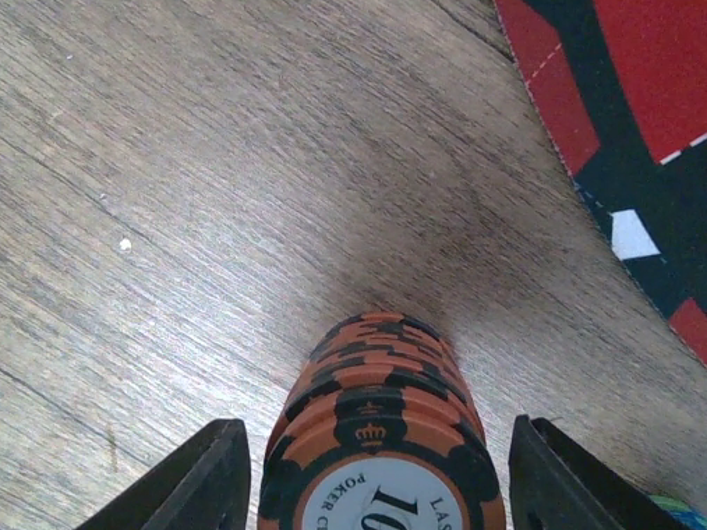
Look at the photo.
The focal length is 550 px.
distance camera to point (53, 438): 14.8 cm.
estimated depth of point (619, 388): 13.6 cm.
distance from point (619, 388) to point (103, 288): 13.3 cm.
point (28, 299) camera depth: 14.1 cm.
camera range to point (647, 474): 14.0 cm.
